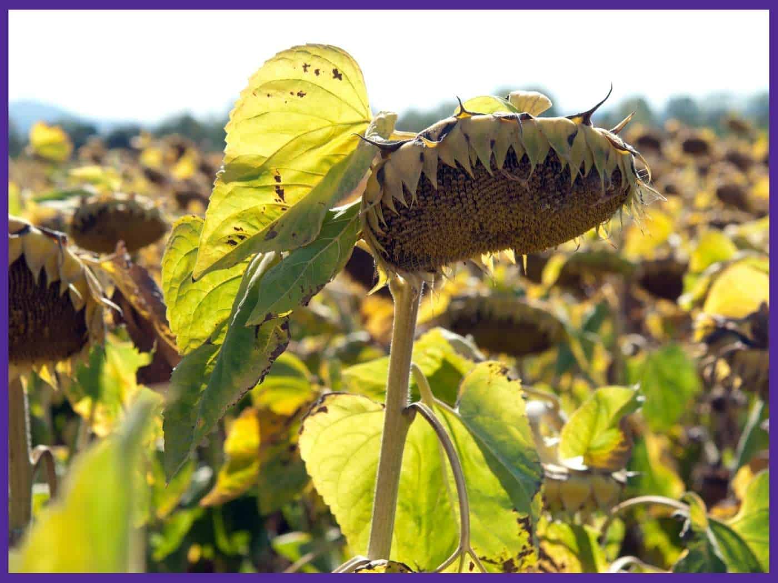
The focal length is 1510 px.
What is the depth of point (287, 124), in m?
1.036
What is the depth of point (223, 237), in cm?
103.9
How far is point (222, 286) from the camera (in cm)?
109.5
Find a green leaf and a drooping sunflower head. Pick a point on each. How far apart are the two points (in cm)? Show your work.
Green leaf: at (425, 475), depth ≈ 122.3 cm
Drooping sunflower head: at (495, 187), depth ≈ 100.2 cm
Gap across the image ≈ 22.2 cm
Depth gap = 122.3 − 100.2 = 22.1 cm
Total distance = √(gap across the image² + depth gap²) = √(22.2² + 22.1²) = 31.3 cm
